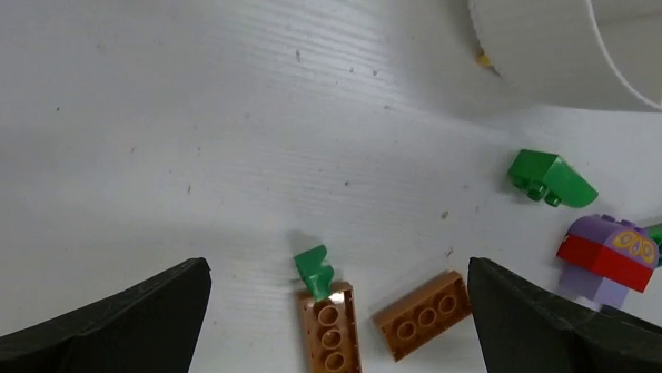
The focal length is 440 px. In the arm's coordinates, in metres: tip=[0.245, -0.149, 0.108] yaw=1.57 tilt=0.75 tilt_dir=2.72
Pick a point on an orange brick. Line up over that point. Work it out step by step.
Orange brick: at (432, 308)
Going straight down, the gripper lands at: (277, 213)
Error right in the picture ≈ 0.095 m
Error up in the picture ≈ -0.068 m
Picture right, in the arm's axes = (cos(yaw), sin(yaw)) = (cos(1.57), sin(1.57)) = (0.001, 1.000)
Picture up, in the arm's axes = (-sin(yaw), cos(yaw)) = (-1.000, 0.001)
Move = error right × picture right + error up × picture up = 0.095 × (0.001, 1.000) + (-0.068) × (-1.000, 0.001) = (0.068, 0.095) m
Target = tip + move = (0.245, -0.149) + (0.068, 0.095) = (0.313, -0.054) m
Length of the move = √(0.068² + 0.095²) = 0.117 m
Lined up before the move (within 0.02 m)? 0.117 ≥ 0.02, so no
